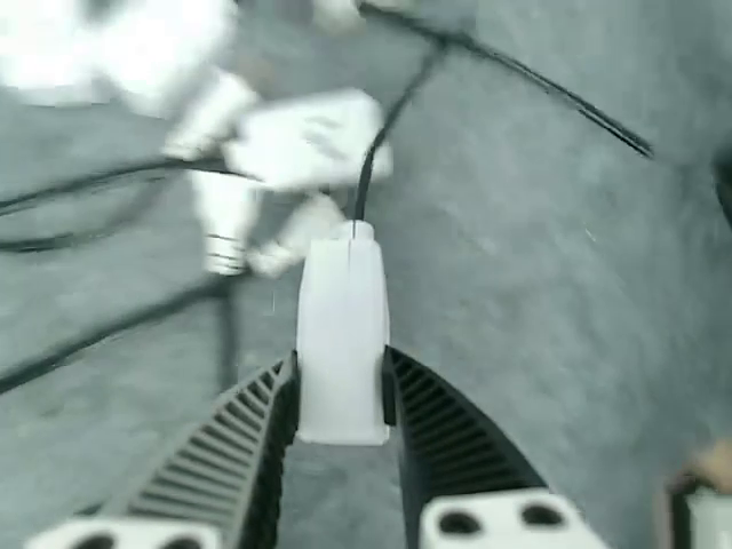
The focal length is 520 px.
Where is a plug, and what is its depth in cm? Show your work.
Pixel: (227, 199)
Endpoints: (223, 174), (240, 271)
Apparent size = sqrt((240 - 223)^2 + (271 - 174)^2) = 98 px
Real size: about 3.8 cm
Distance = focal length * real size / apparent size = 520 * 3.8 / 98 = 20.2 cm
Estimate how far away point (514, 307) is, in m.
0.217
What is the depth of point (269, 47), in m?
0.219
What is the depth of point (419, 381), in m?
0.116
